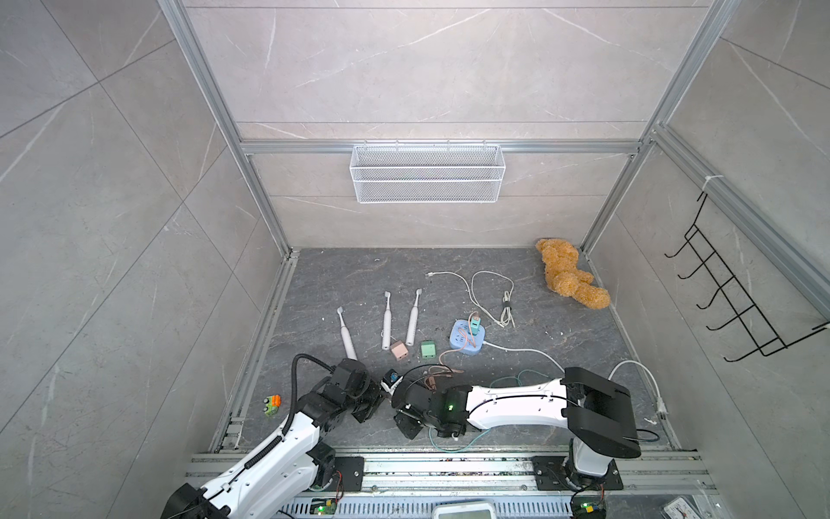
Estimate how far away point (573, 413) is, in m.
0.44
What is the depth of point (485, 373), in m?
0.92
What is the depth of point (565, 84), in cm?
82.3
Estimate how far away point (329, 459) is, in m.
0.67
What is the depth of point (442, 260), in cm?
120.0
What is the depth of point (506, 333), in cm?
100.5
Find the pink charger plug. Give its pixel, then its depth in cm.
(400, 351), 93.8 cm
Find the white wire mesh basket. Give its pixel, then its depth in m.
(379, 168), 0.874 m
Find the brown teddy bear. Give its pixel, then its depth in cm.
(560, 258), 108.4 cm
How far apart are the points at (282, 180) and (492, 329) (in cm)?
84.1
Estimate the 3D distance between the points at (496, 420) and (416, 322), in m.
0.50
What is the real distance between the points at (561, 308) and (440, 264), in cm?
44.7
